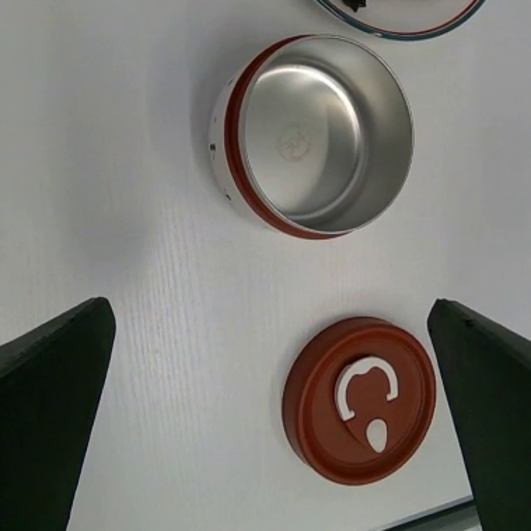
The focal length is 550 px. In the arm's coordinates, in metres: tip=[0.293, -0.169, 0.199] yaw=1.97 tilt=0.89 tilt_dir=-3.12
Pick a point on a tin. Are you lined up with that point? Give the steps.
Tin: at (301, 142)
Spot straight below the gripper: (145, 260)
Gap right in the image ≈ 0.097 m
Gap up in the image ≈ 0.074 m
Image right, in the arm's axes = (cos(yaw), sin(yaw)) = (cos(1.97), sin(1.97)) = (-0.389, 0.921)
Image up, in the arm's axes = (-sin(yaw), cos(yaw)) = (-0.921, -0.389)
Move = gap right · image right + gap up · image up = 0.097 · (-0.389, 0.921) + 0.074 · (-0.921, -0.389) = (-0.106, 0.061) m
New position = tip + move = (0.293, -0.169) + (-0.106, 0.061) = (0.187, -0.108) m
Length of the move = √((-0.106)² + 0.061²) = 0.122 m
Lined up (within 0.02 m)? 0.122 ≥ 0.02, so no
